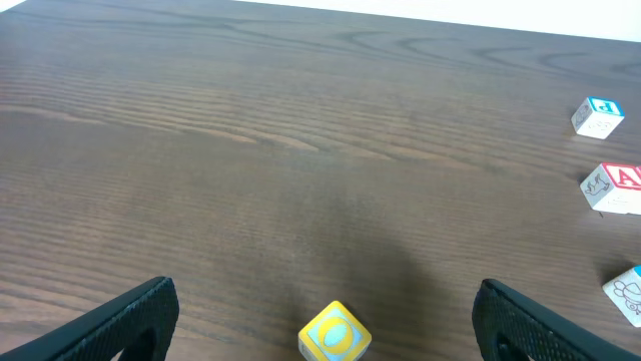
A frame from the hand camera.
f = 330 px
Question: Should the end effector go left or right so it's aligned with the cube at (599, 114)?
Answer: Right for the cube at (599, 114).

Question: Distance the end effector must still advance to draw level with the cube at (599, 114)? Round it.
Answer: Close to 26 cm.

